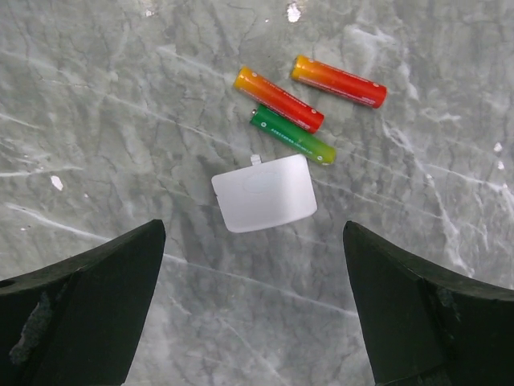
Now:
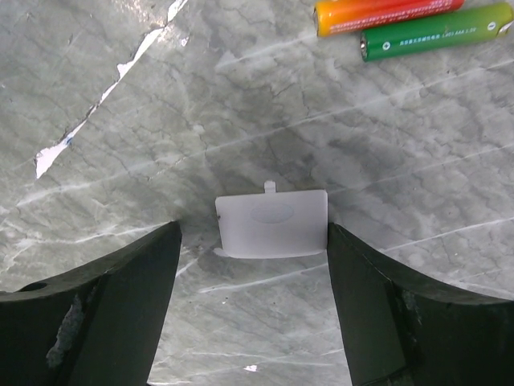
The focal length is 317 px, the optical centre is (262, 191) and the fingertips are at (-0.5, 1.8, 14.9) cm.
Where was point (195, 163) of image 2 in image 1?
[91, 97]
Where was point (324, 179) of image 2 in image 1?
[178, 179]
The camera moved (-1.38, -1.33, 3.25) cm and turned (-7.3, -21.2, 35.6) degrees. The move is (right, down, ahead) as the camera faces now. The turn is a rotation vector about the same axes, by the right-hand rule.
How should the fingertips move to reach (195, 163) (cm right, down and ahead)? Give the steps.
In image 1: (91, 97)
Lens distortion: small
Without the rotation = (91, 97) rotated by (7.3, 21.2, -35.6) degrees = (183, 143)
Parallax in y = 143 - 163 = -20 px
Pixels from centre = 143 - 191 = -48 px
Depth = (focal length * move down - pixels from centre * move ahead) / parallax = (317 * (-1.33) - (-48) * 3.25) / (-20) = (-421.61 - (-156)) / (-20) = -265.61 / (-20) = 13.3 cm
Right of the camera = (x - centre x) * depth / focal length = (195 - 262) * 13.3 / 317 = -2.8 cm
Down from the camera = (y - centre y) * depth / focal length = (163 - 191) * 13.3 / 317 = -1.2 cm
From the fingertips = (right, down, depth) - fingertips = (-2.8, -1.2, 13.3) - (-0.5, 1.8, 14.9) = (-2.3, -3.0, -1.6) cm
If I closed now, would that point be between the fingertips? no
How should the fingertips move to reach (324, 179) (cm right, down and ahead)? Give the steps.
In image 1: (178, 179)
Lens distortion: small
Without the rotation = (178, 179) rotated by (7.3, 21.2, -35.6) degrees = (286, 156)
Parallax in x = 286 - 324 = -38 px
Pixels from centre = 286 - 262 = 24 px
Depth = (focal length * move right - pixels from centre * move ahead) / parallax = (317 * (-1.38) - 24 * 3.25) / (-38) = (-437.46 - 78) / (-38) = -515.46 / (-38) = 13.6 cm
Right of the camera = (x - centre x) * depth / focal length = (324 - 262) * 13.6 / 317 = 2.7 cm
Down from the camera = (y - centre y) * depth / focal length = (179 - 191) * 13.6 / 317 = -0.5 cm
From the fingertips = (right, down, depth) - fingertips = (2.7, -0.5, 13.6) - (-0.5, 1.8, 14.9) = (3.2, -2.3, -1.3) cm
If I closed now, would that point be between the fingertips? no
